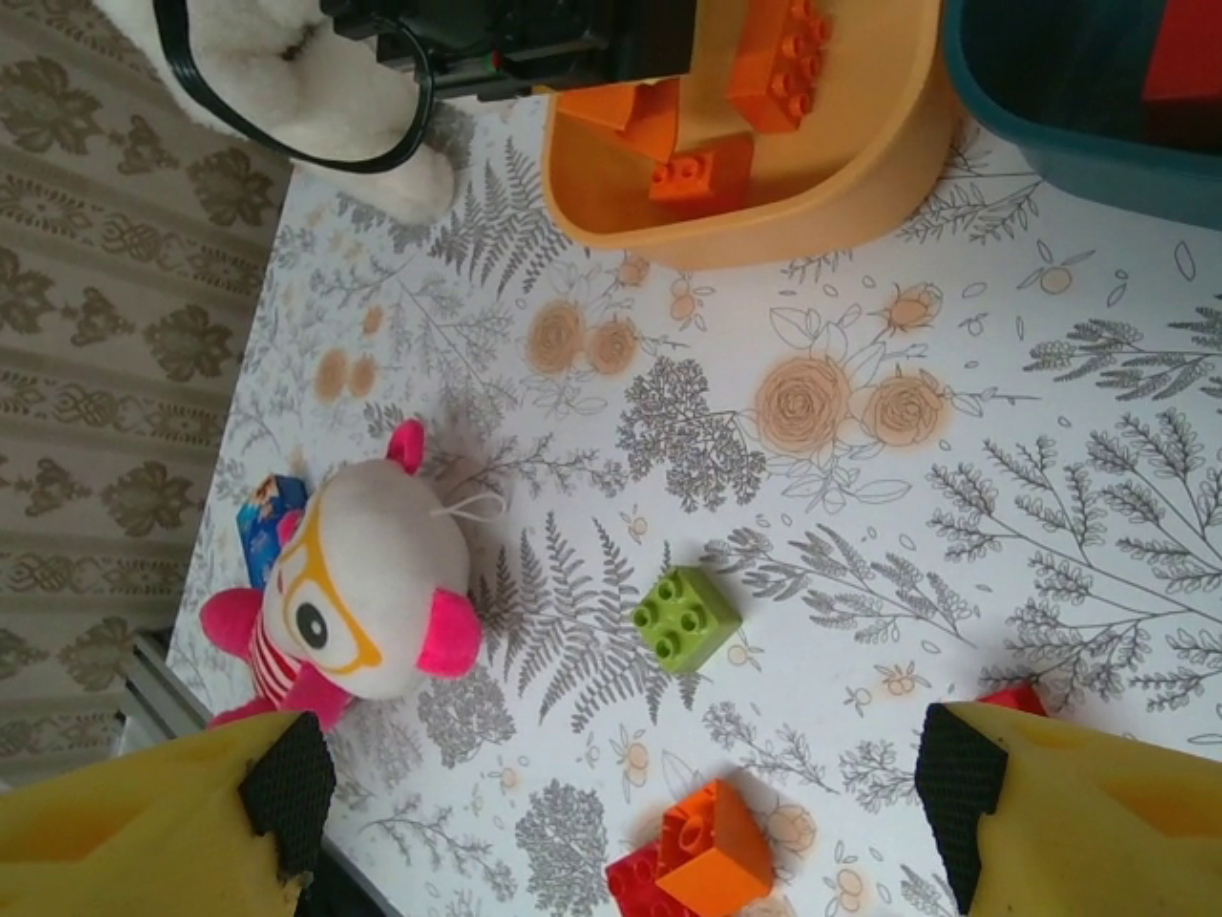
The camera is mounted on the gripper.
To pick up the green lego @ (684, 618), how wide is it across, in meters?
Around 0.037 meters across.
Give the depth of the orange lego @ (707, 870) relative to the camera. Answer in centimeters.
The orange lego @ (707, 870) sits about 26.4 centimeters away.
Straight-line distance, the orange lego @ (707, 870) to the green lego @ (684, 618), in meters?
Close to 0.089 meters.
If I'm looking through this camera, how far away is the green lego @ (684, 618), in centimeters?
Estimated at 29.4 centimeters.
